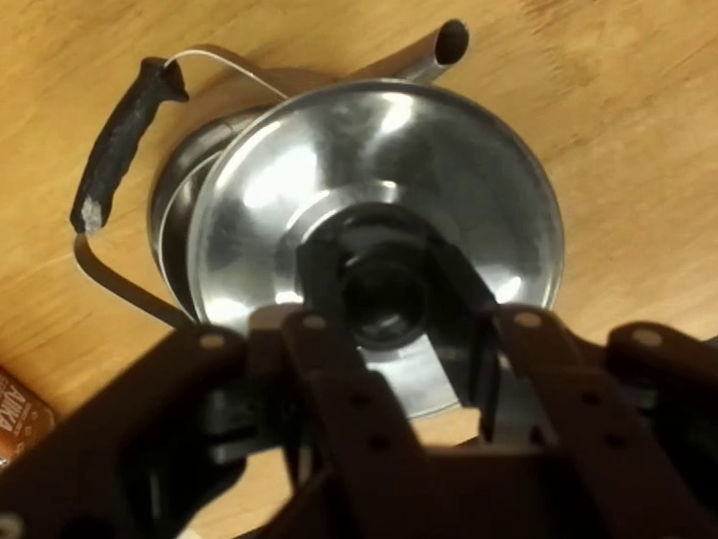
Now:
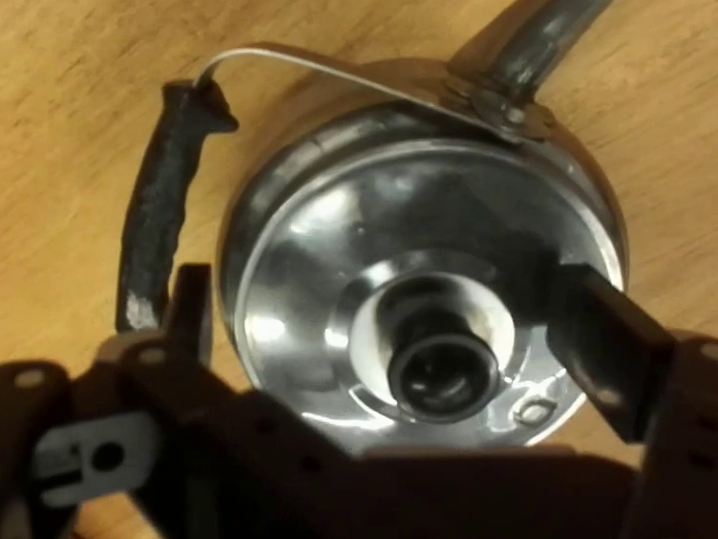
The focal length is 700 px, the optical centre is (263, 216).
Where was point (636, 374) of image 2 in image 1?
on the gripper
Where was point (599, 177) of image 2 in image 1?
hidden
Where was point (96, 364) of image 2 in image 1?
on the gripper
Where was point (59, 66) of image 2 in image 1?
[23, 0]
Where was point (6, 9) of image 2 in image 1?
out of view
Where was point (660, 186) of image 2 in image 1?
hidden
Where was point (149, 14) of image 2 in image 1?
out of view
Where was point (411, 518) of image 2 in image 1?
on the gripper
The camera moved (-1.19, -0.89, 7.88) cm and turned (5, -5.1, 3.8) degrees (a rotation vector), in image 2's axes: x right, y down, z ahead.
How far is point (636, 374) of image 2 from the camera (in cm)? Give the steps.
In image 1: it moves with the camera, so can't triangulate
Depth: about 13.3 cm
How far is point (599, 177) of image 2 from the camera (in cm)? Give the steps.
In image 1: hidden, so can't triangulate
Depth: about 17.3 cm
